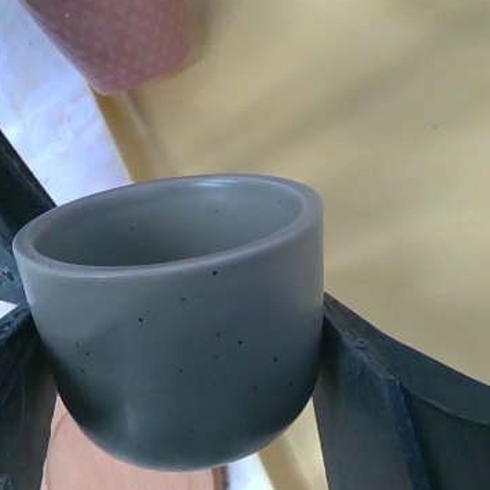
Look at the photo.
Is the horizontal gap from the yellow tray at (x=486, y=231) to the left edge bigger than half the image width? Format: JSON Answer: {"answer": "yes"}
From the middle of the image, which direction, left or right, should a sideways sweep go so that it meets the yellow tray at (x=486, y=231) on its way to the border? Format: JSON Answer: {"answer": "right"}
